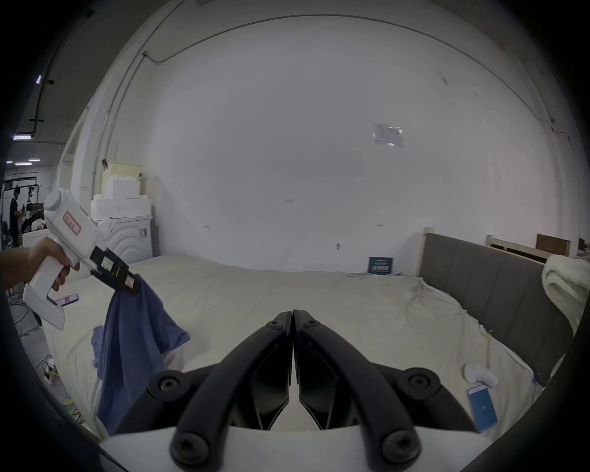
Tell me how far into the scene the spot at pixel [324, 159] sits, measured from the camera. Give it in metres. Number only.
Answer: 1.071
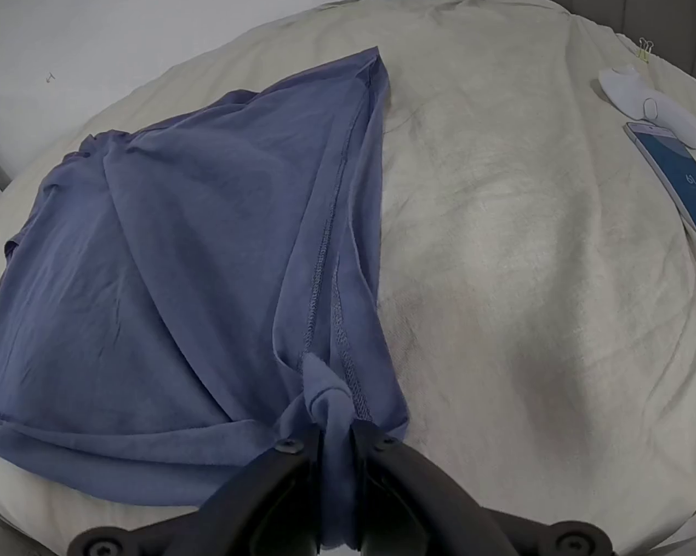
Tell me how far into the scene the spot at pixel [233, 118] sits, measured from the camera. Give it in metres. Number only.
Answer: 0.283
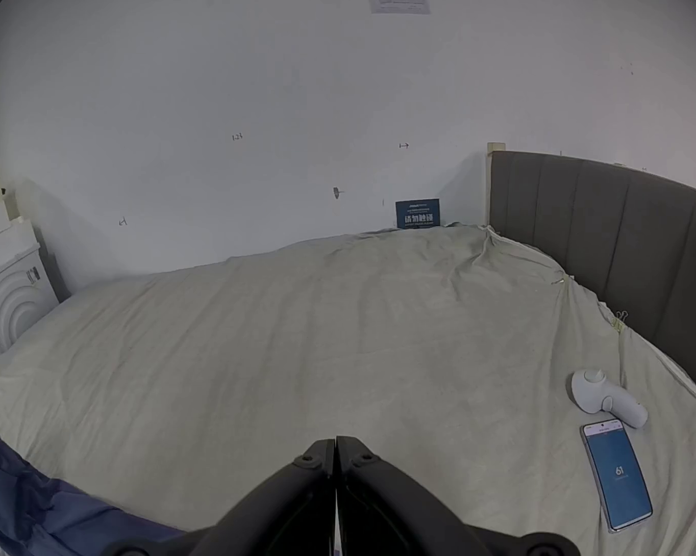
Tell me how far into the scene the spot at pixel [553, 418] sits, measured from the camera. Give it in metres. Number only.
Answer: 0.287
